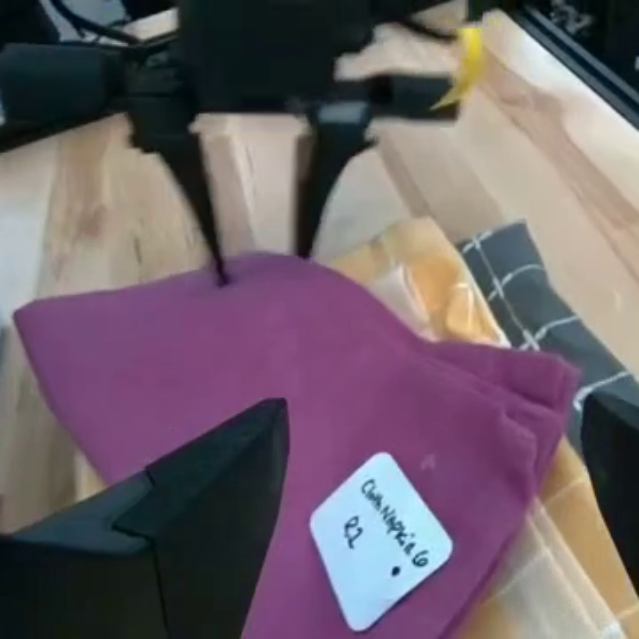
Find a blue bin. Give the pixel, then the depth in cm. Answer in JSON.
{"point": null, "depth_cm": null}
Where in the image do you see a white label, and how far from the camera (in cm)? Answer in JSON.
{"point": [382, 531], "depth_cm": 19.6}
